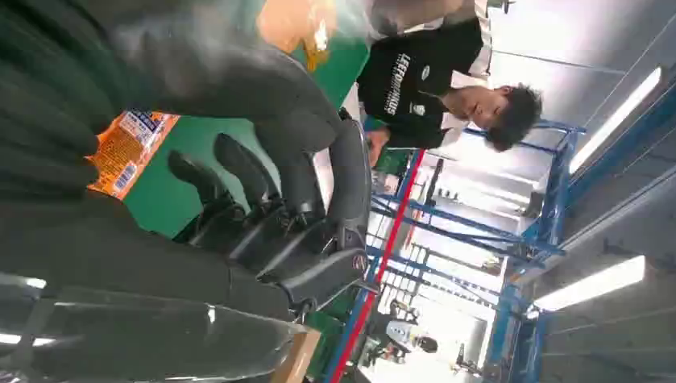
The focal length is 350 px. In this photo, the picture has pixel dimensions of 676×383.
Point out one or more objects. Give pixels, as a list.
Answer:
- bottle label (127, 147)

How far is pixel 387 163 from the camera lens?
9.156 ft

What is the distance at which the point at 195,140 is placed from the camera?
50.4 centimetres

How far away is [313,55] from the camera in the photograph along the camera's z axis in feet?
2.47

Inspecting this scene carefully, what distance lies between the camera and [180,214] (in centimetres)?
52.2

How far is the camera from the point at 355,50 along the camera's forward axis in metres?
0.93
